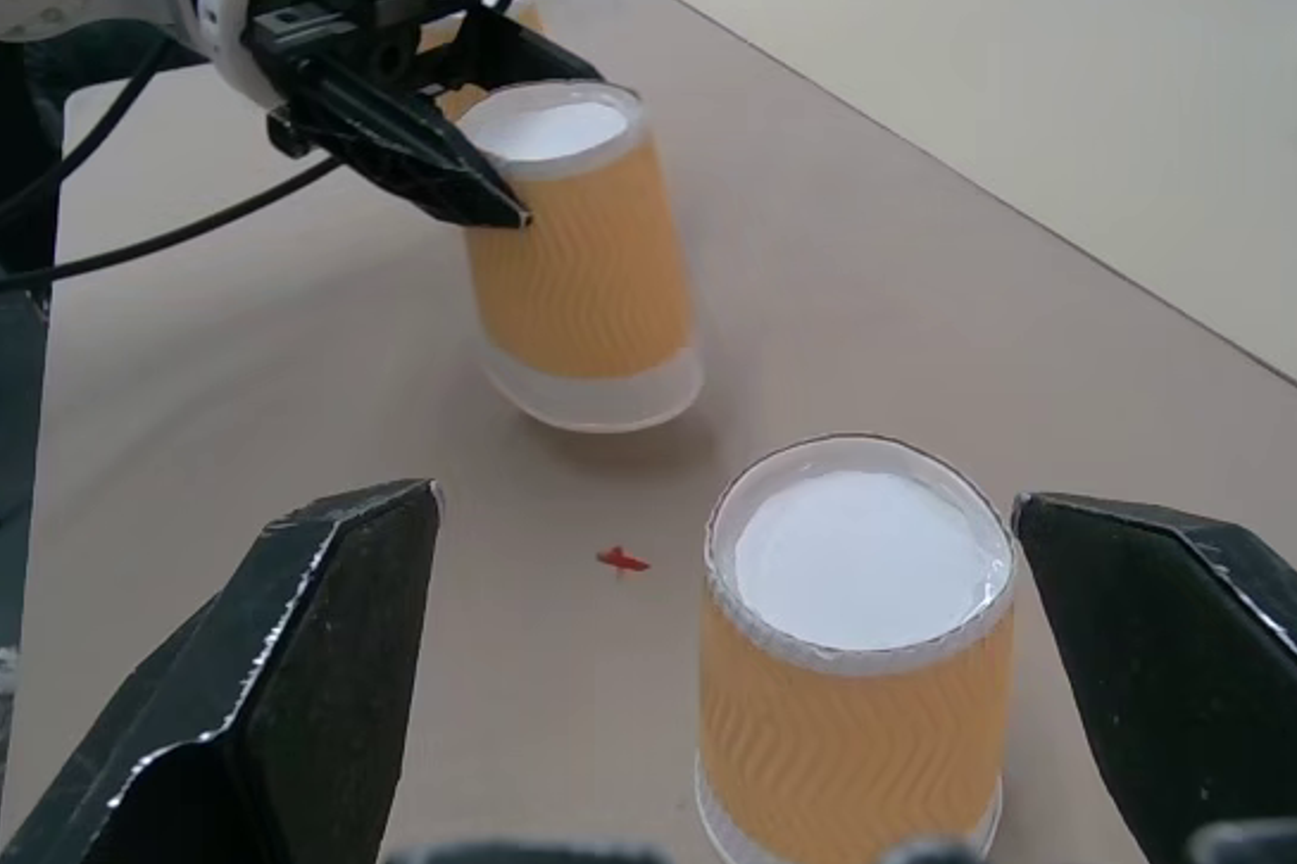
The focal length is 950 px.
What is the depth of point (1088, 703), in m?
0.09
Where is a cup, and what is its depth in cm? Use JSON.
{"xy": [857, 562], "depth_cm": 16.3}
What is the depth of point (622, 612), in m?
0.26
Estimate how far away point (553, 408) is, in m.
0.29
